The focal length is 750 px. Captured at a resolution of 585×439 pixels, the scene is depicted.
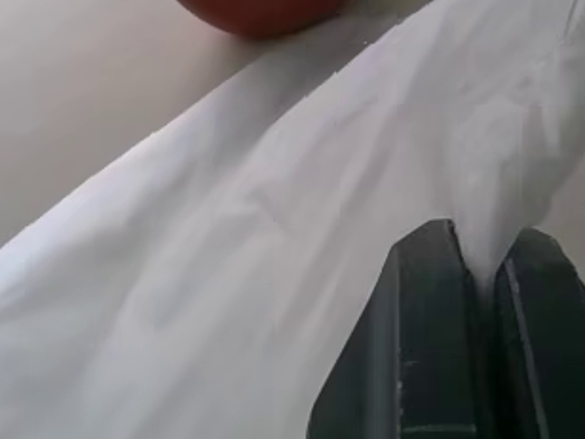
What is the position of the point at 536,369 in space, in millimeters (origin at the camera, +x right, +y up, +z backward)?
(21, -13, -63)

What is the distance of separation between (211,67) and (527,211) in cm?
27.2

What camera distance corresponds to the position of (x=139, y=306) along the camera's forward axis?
213mm

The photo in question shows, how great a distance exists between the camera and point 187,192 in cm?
24.0

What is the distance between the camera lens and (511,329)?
67 mm

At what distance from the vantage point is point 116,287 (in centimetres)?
22.2

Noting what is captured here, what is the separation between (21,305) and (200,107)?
10.2cm

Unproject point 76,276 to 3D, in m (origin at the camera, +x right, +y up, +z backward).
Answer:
(-0.062, -0.016, -0.229)

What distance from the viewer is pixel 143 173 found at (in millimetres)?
258

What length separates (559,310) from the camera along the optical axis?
68 mm

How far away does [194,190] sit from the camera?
0.240 m

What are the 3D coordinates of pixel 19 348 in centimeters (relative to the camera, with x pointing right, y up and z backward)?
(-7.2, -3.5, -21.4)

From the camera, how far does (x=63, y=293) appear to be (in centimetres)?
22.5

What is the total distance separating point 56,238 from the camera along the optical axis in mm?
246

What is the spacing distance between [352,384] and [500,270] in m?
0.019
